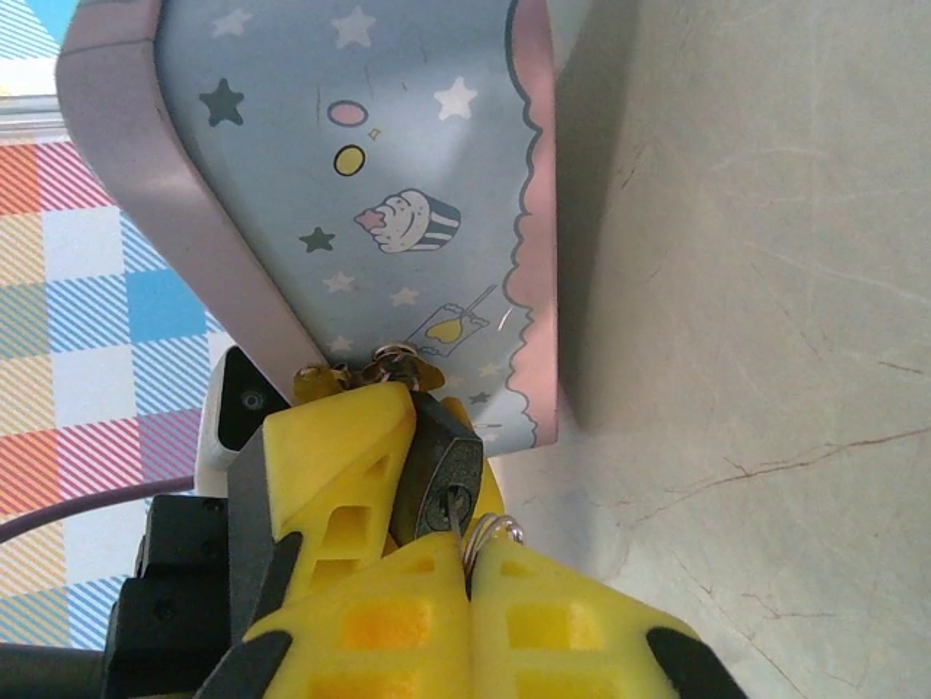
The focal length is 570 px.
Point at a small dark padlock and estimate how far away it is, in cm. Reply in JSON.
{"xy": [441, 468], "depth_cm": 11.7}
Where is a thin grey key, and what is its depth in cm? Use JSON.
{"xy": [454, 517], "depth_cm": 11.7}
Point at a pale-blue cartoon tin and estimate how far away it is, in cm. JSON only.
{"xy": [392, 190], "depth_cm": 10.5}
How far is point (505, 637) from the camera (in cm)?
6.3
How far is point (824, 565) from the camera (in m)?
0.104
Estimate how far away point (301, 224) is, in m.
0.107
